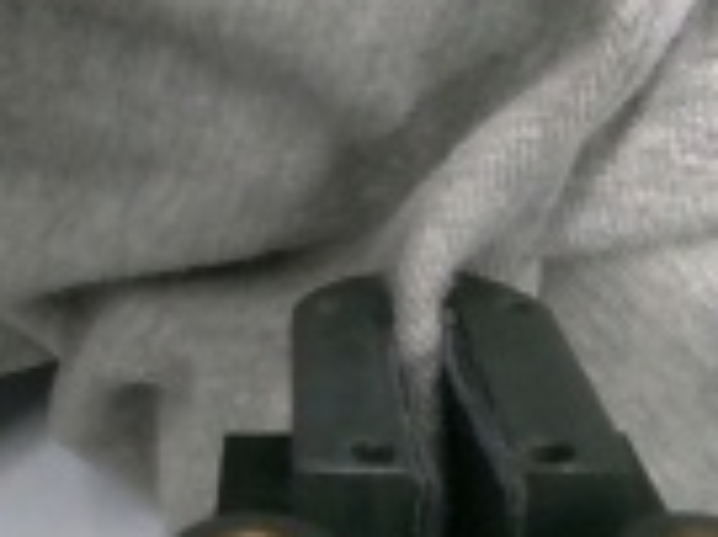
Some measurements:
Could you tell me how far apart pixel (x=380, y=241) and pixel (x=61, y=518) really are in centimeters? -> approx 7.7 cm
Could you tell me how far apart pixel (x=327, y=13) and pixel (x=502, y=263) really are in centimeters? -> approx 3.0 cm
Could you tell me how far apart pixel (x=465, y=459) and pixel (x=438, y=146) really are in centimeters? -> approx 4.2 cm
What distance separates pixel (x=502, y=263) from the camera in centimeters? -> Estimated at 11.3 cm.
Depth-wise, how much farther is pixel (x=327, y=13) than pixel (x=465, y=459) in centimeters? -> by 2.7 cm
what is distance of pixel (x=263, y=406) to the camera
(Unit: centimeters) -> It's roughly 12.7 cm from the lens.
